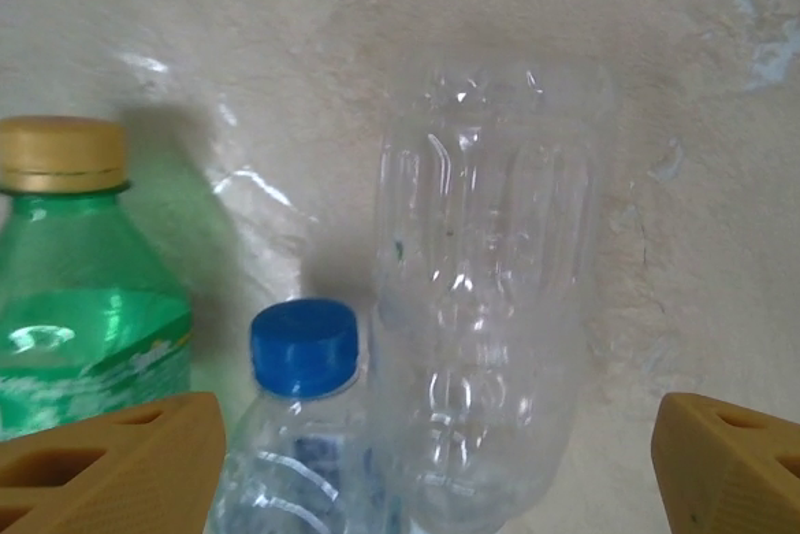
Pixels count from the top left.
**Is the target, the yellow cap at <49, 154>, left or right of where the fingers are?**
Left.

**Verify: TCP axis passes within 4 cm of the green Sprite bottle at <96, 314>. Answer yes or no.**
No.

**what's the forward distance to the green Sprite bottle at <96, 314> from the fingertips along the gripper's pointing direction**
About 4.9 cm.

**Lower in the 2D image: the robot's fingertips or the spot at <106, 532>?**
The spot at <106, 532>.

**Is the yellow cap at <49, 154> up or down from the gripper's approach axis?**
Up.

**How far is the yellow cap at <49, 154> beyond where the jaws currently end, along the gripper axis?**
About 6.0 cm.

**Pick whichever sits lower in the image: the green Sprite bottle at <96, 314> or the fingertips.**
The fingertips.

